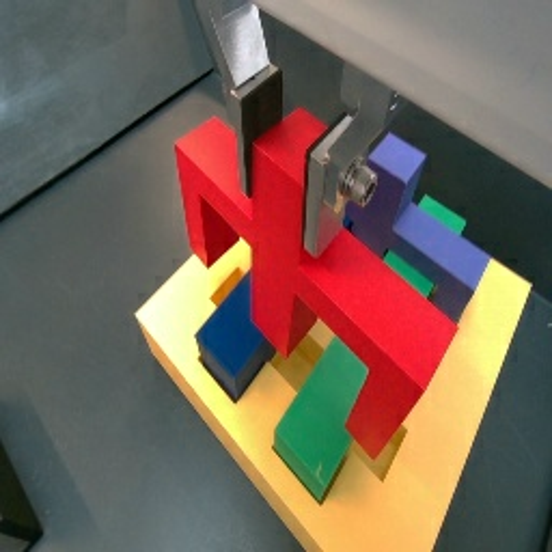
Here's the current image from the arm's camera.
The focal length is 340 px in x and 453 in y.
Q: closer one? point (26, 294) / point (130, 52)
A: point (26, 294)
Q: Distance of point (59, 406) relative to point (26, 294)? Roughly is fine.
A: about 11 cm
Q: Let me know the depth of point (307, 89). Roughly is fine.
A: about 44 cm
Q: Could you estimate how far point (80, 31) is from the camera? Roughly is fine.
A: about 43 cm
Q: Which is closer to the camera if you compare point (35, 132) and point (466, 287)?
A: point (466, 287)
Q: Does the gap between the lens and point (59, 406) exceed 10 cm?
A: yes
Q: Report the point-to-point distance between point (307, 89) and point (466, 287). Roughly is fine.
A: about 29 cm
